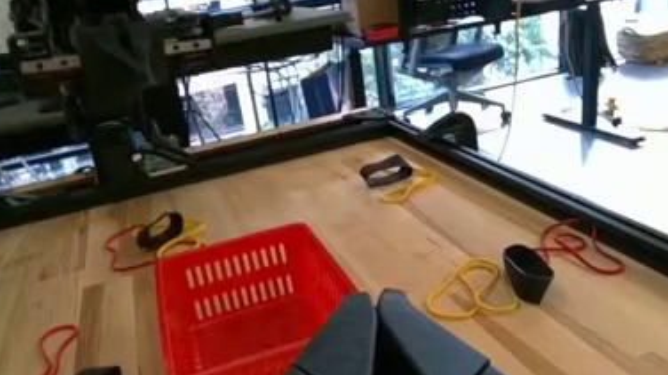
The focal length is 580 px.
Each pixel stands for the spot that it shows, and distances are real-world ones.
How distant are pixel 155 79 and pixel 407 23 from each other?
210.3 cm

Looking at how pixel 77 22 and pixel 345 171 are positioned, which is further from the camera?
pixel 345 171

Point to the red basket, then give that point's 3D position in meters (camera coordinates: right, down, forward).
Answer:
(246,315), at (-0.065, 0.095, 0.424)

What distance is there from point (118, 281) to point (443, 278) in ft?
0.944

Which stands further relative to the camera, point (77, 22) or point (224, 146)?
point (224, 146)

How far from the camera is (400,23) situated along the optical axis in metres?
2.487

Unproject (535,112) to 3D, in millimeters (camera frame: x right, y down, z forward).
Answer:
(1297, -476, 3768)

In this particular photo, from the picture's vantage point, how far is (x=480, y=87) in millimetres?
3865

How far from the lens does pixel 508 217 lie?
527 millimetres

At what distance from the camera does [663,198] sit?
7.980ft

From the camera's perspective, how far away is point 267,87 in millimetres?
3452

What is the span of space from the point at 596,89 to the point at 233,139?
3064 millimetres

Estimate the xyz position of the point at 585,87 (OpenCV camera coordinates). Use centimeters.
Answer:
(145.3, -57.2, 339.0)

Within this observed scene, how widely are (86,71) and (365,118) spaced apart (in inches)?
17.43

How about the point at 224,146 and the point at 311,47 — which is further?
the point at 311,47

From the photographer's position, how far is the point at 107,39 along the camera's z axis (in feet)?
1.633

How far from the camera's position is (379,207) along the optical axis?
1.936 ft

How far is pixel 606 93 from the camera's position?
402.5 centimetres
